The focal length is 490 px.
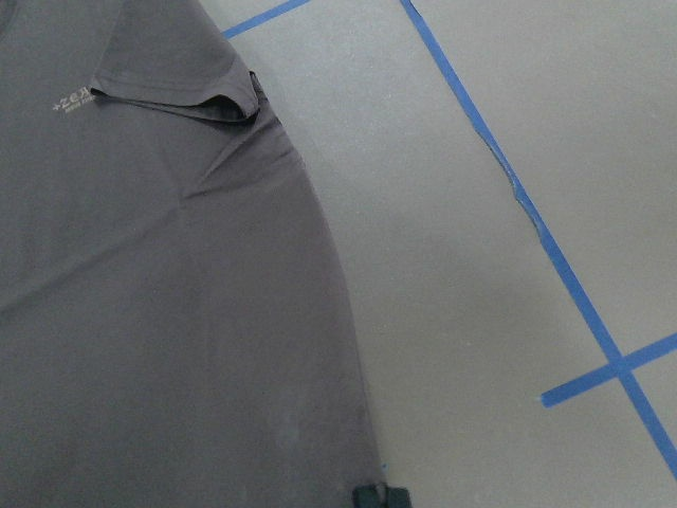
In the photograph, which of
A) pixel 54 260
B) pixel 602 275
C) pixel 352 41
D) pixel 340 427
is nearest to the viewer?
pixel 340 427

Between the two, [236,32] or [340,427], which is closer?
[340,427]

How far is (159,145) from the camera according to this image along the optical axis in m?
0.388

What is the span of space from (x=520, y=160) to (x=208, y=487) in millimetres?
322

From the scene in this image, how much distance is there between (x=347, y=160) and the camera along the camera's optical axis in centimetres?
39.8

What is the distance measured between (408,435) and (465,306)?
9.9 cm

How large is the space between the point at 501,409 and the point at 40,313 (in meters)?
0.336

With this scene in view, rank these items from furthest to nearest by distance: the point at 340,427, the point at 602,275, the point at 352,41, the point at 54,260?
the point at 352,41, the point at 54,260, the point at 602,275, the point at 340,427

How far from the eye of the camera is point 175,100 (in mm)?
392

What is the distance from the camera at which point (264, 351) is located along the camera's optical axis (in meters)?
0.332

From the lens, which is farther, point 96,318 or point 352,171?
point 352,171

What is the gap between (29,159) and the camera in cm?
40.3

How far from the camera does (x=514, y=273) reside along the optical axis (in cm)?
35.6

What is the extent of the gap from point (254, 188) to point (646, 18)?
350mm

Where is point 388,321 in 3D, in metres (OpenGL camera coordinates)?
(0.036, -0.050, -0.357)

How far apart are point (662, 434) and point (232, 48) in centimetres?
42.0

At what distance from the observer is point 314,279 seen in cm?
34.9

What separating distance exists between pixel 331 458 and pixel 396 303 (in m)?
0.116

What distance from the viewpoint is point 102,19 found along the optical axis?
430mm

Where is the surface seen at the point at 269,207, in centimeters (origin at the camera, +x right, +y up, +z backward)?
(-5.3, 3.3, -36.7)

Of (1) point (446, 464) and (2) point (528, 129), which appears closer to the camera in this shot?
(1) point (446, 464)

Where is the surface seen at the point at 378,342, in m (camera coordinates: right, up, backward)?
(0.028, -0.065, -0.354)

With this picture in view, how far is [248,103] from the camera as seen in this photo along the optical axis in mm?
381
